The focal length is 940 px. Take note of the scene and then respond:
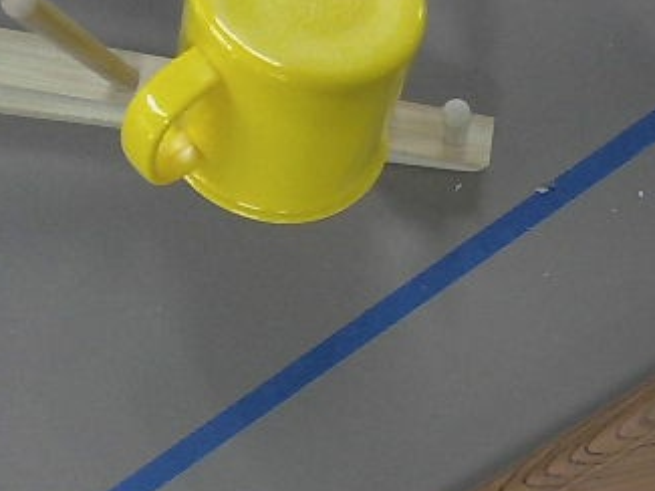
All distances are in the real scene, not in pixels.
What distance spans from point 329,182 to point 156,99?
0.058m

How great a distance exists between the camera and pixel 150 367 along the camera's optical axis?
14.07 inches

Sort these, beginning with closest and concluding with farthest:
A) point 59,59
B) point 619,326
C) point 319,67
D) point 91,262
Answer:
1. point 319,67
2. point 59,59
3. point 619,326
4. point 91,262

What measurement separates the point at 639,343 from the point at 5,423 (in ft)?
0.790

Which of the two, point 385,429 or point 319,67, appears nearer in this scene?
point 319,67

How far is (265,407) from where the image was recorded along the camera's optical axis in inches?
13.84

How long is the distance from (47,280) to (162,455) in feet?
0.264

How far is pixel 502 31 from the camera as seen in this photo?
35.3 cm

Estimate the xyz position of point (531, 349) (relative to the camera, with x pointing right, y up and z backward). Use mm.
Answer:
(75, -38, -343)

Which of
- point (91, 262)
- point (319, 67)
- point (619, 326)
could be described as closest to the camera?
point (319, 67)

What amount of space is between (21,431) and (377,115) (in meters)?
0.193

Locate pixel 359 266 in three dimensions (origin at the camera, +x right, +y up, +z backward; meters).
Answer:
(0.012, -0.008, -0.352)

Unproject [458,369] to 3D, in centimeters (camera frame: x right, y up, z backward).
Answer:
(4.9, -4.6, -34.5)

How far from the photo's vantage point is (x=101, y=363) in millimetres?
359

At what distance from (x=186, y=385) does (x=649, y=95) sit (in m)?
0.205

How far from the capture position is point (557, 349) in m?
0.342

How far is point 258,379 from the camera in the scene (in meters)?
0.353

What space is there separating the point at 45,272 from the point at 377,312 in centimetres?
12.9

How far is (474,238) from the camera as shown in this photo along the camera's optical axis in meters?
0.348

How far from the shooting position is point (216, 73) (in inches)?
9.94

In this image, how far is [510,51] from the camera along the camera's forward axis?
0.352 meters

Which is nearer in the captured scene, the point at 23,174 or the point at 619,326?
the point at 619,326

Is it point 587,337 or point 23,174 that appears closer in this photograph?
point 587,337
